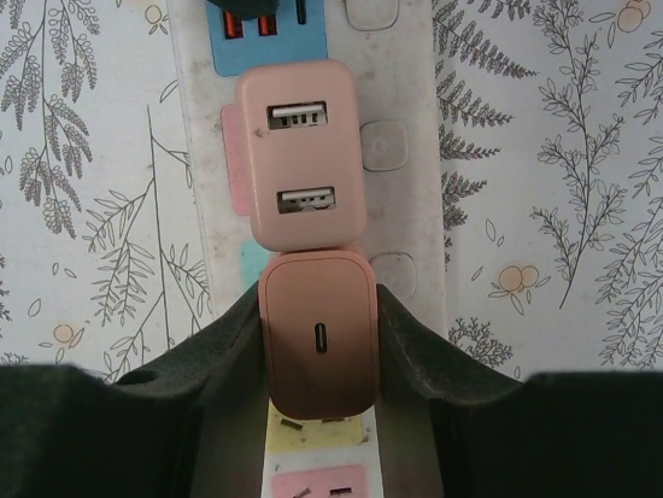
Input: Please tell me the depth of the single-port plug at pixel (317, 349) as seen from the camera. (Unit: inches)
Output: 4.5 inches from the camera.
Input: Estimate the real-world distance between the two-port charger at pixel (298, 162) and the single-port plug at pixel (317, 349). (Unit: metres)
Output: Estimated: 0.045 metres.
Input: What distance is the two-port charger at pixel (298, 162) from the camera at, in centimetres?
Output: I'd say 10.0 centimetres.
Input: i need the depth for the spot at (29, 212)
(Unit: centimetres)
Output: The camera is 17.2 centimetres from the spot at (29, 212).
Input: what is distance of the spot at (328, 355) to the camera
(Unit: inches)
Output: The camera is 4.5 inches from the spot at (328, 355).
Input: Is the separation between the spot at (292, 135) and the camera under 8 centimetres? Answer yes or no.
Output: No
